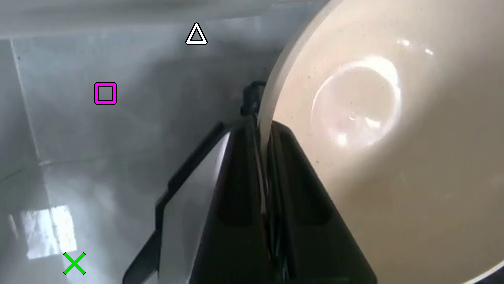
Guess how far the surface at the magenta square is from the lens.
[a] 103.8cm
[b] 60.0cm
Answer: b
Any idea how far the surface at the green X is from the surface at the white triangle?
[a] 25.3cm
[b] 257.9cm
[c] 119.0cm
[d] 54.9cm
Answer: d
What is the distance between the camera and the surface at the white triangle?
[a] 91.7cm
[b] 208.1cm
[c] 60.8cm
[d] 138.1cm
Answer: c
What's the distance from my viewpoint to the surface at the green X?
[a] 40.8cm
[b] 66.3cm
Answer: b
